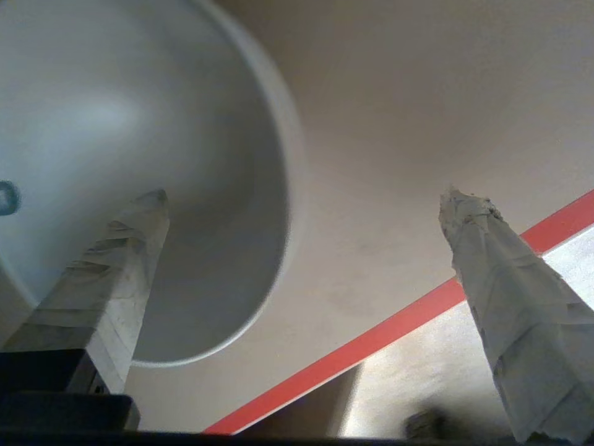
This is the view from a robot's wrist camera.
depth check: the point at (575, 132) beyond the point at (315, 118)?
a) No b) Yes
Answer: a
depth check: the point at (558, 179) beyond the point at (359, 335)?
a) No b) Yes
Answer: a
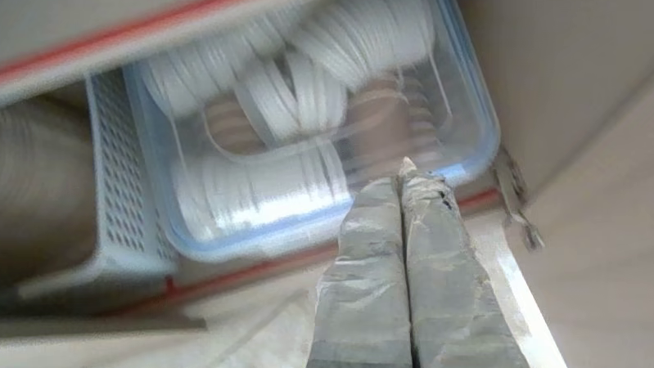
depth check: the point at (460, 16) beyond the point at (603, 84)?
a) No b) Yes
Answer: b
depth check: the point at (75, 288) beyond the point at (268, 366)?
a) Yes b) No
Answer: b
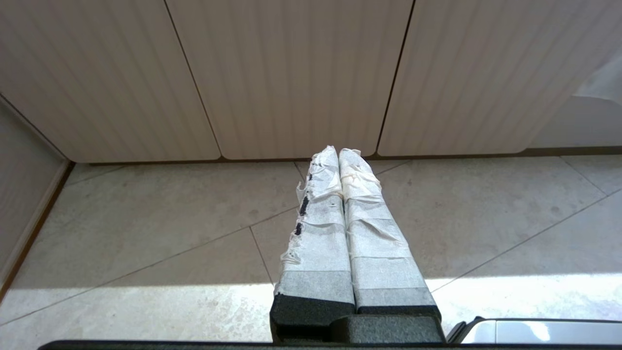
depth check: the point at (508, 45) beyond the point at (301, 148)?
a) No b) Yes
Answer: a
depth check: the point at (410, 187) beyond the point at (185, 43)?
a) Yes b) No
Answer: a
